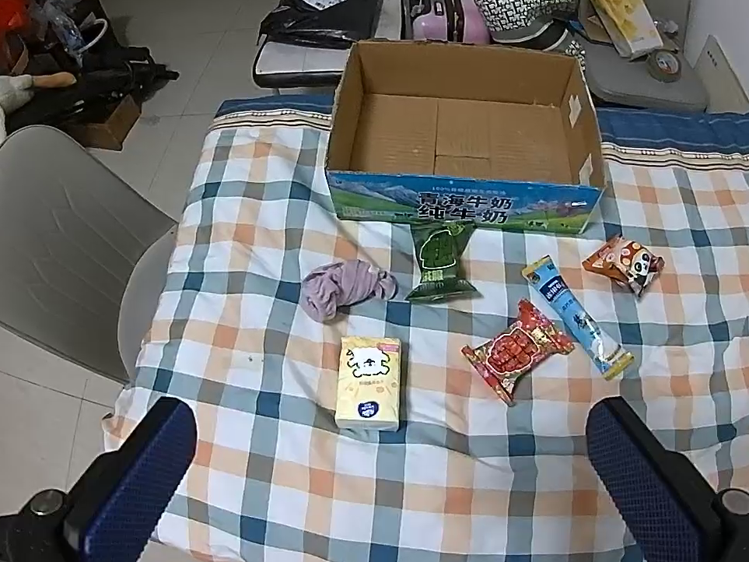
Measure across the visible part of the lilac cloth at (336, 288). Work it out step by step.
Real size ≈ 10.8 cm
Edges: (300, 302), (386, 271)
Size in pixels = √((386 − 300)² + (302 − 271)²) = 91 px
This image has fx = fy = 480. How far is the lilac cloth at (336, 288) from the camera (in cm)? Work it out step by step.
Depth = focal length × real size / size in pixels = 480 × 10.8 / 91 = 57.0 cm
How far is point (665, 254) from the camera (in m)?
0.585
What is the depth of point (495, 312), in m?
0.562
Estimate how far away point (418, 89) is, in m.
0.727
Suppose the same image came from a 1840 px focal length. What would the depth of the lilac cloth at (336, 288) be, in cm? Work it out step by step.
Depth = focal length × real size / size in pixels = 1840 × 10.8 / 91 = 218.4 cm
